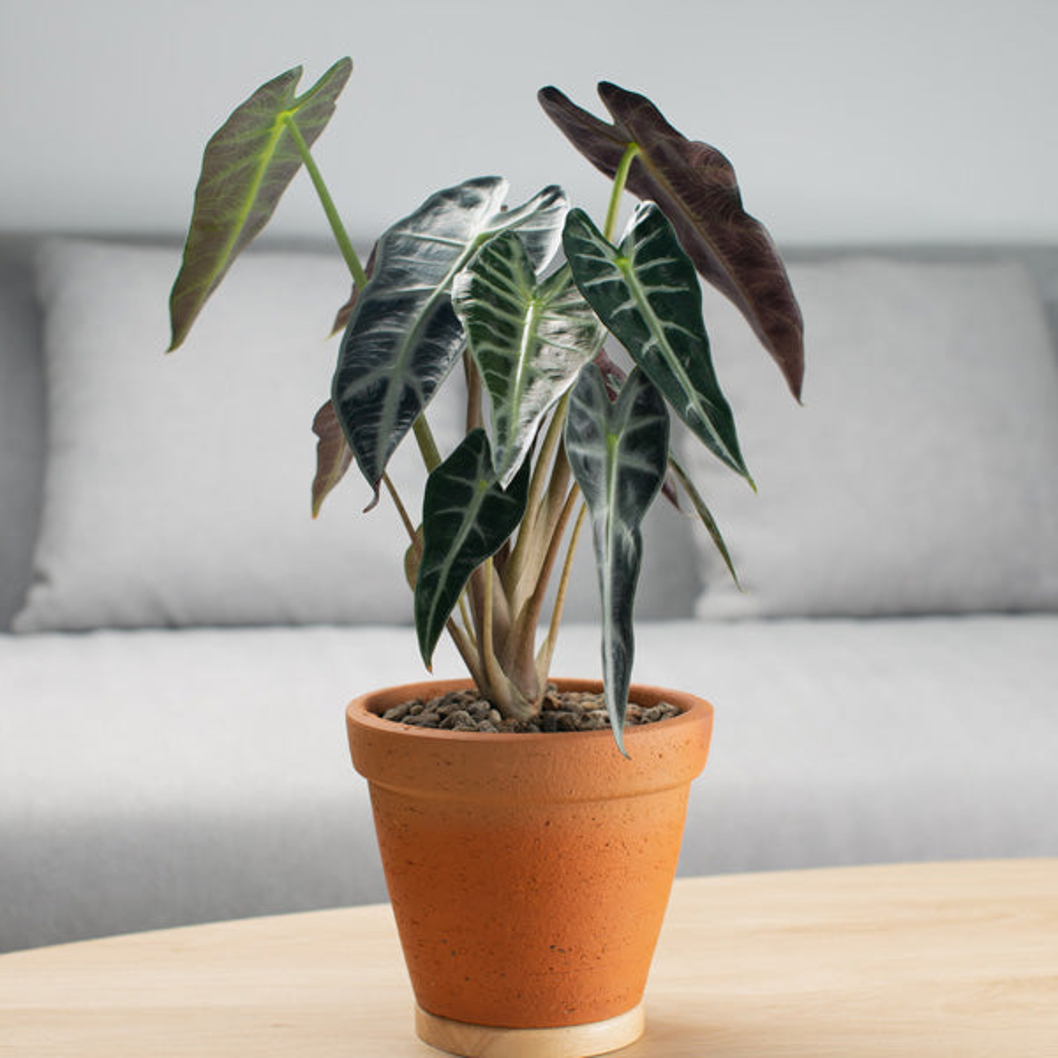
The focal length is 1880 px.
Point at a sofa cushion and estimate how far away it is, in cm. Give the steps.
Location: (201, 454)
Endpoints: (99, 245), (283, 623)
Span in the image = sqrt((283 - 99)^2 + (623 - 245)^2) = 420 px
Real span ≈ 37.8 cm
Distance from the camera = focal length * real span / span in the image = 1880 * 37.8 / 420 = 169.2 cm
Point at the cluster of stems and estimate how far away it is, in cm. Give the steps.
Location: (535, 542)
Endpoints: (291, 119), (535, 711)
Span in the image = sqrt((535 - 291)^2 + (711 - 119)^2) = 640 px
Real span ≈ 26.7 cm
Distance from the camera = focal length * real span / span in the image = 1880 * 26.7 / 640 = 78.4 cm
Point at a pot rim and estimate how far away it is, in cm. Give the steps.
Location: (526, 750)
Endpoints: (350, 746), (706, 753)
Span in the image = sqrt((706 - 350)^2 + (753 - 746)^2) = 356 px
Real span ≈ 13.7 cm
Distance from the camera = focal length * real span / span in the image = 1880 * 13.7 / 356 = 72.3 cm
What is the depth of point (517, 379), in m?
0.68
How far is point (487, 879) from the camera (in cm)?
72.6
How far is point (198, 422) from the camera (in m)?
1.70
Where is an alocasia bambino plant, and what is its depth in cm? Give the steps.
Location: (519, 360)
Endpoints: (344, 59), (619, 741)
Span in the image = sqrt((619 - 344)^2 + (741 - 59)^2) = 735 px
Real span ≈ 27.8 cm
Distance from the camera = focal length * real span / span in the image = 1880 * 27.8 / 735 = 71.1 cm
